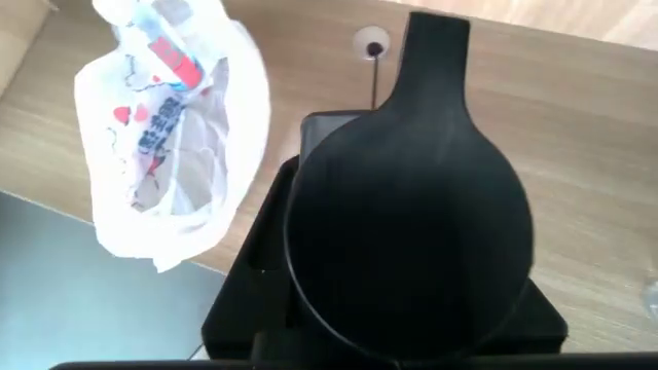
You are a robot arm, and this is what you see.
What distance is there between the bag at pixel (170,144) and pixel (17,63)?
About 33.8 centimeters
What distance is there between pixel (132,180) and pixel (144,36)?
About 21.6 centimeters
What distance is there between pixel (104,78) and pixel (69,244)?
About 110.9 centimeters
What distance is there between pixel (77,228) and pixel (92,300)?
About 27.3 centimeters
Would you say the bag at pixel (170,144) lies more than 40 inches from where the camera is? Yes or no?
No
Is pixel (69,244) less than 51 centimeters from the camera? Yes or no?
No
